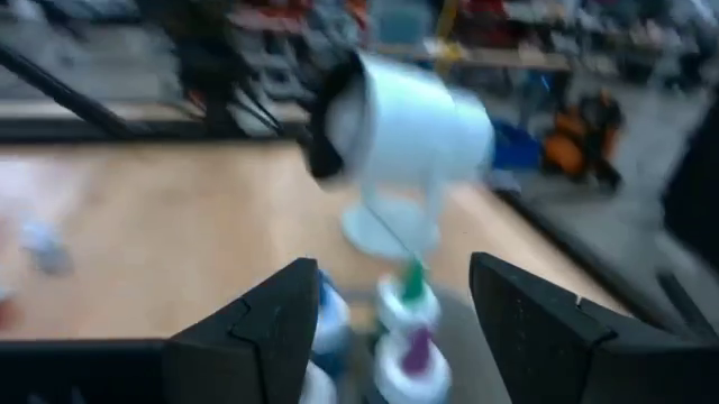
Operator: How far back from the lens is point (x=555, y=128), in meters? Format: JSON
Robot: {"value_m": 2.588}
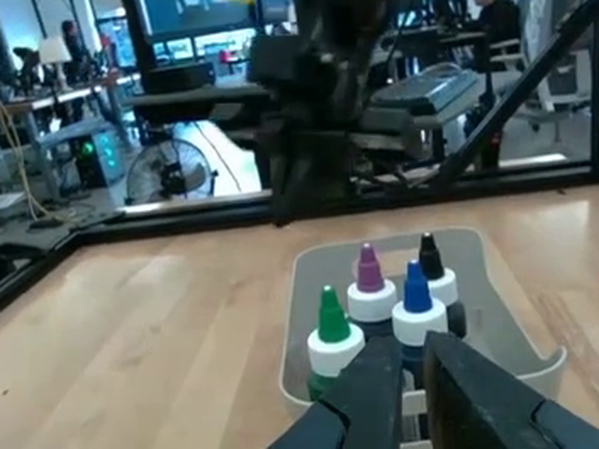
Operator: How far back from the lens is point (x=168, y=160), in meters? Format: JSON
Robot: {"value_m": 3.538}
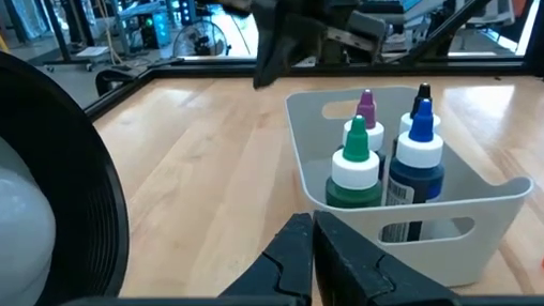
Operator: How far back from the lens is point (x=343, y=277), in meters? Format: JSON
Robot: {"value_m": 0.074}
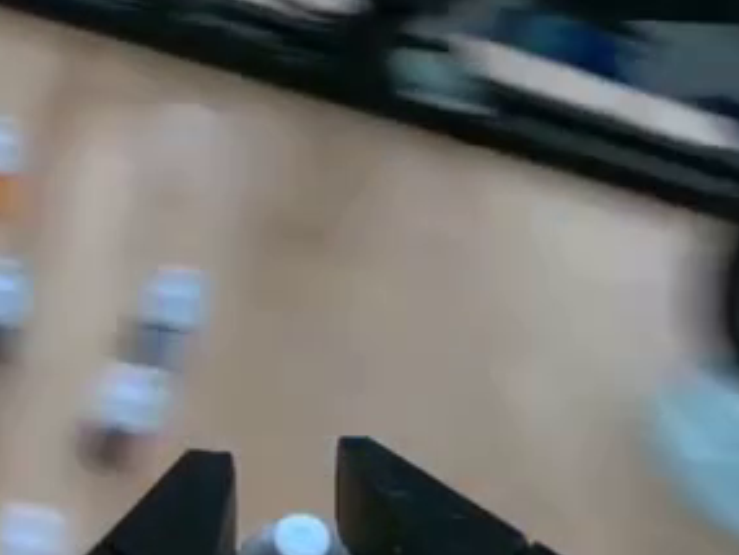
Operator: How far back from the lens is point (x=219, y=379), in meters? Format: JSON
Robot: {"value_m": 0.353}
